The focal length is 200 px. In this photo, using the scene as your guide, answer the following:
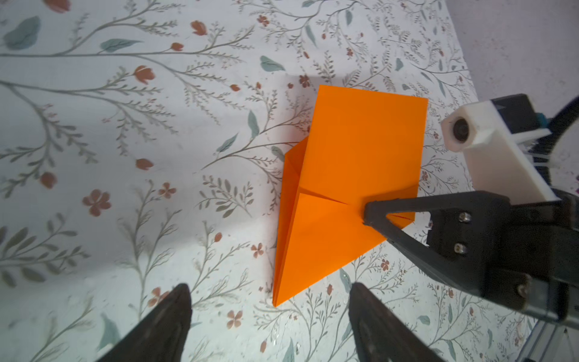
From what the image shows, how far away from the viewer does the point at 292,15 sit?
0.264 metres

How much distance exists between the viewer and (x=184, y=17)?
20.0 centimetres

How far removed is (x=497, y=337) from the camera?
0.332 meters

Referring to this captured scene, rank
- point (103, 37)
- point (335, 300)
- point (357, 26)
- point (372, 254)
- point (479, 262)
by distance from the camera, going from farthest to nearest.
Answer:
point (357, 26), point (372, 254), point (335, 300), point (103, 37), point (479, 262)

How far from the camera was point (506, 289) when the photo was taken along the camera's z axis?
119 millimetres

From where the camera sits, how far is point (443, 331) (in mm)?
279

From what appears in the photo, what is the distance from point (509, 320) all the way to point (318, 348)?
413 millimetres

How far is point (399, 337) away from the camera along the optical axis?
0.062m

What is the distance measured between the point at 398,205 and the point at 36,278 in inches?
10.04

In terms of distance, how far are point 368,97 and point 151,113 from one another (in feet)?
0.631

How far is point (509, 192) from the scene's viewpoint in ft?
0.502

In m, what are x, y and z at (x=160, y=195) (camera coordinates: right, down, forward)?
(-0.090, 0.012, 0.165)

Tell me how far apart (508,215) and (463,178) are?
31.5cm

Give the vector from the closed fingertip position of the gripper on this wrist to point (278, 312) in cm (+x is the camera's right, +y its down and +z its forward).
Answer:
(0.7, 6.5, 9.4)

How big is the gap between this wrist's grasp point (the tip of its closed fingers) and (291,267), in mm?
86

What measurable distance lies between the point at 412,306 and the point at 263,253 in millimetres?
224

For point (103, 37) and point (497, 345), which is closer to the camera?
point (103, 37)

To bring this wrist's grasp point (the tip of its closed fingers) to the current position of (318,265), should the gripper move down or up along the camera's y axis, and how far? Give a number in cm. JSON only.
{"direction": "down", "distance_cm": 2.0}

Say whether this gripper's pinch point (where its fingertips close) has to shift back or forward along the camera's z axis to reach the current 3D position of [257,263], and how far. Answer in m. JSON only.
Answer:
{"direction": "forward", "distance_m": 0.093}

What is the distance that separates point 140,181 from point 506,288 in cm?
25.2

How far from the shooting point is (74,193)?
0.467 ft

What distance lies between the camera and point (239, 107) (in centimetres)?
20.8

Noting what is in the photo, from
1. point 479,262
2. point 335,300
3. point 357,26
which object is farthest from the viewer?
point 357,26

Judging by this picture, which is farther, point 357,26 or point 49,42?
point 357,26

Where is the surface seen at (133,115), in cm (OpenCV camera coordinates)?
(-11.4, -4.9, 16.6)

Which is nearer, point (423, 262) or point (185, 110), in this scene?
point (423, 262)

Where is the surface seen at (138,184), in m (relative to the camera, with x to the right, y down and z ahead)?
(-0.105, 0.004, 0.160)
